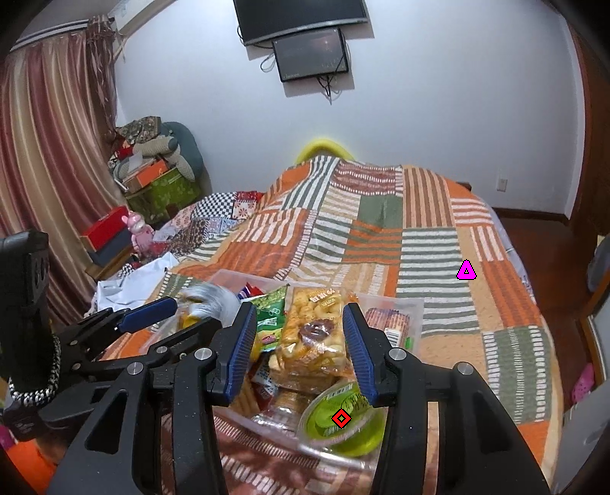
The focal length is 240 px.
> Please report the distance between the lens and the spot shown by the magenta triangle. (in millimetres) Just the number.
327
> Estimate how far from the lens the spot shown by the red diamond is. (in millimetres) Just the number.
107
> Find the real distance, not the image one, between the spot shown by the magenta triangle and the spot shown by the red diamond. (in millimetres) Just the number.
349
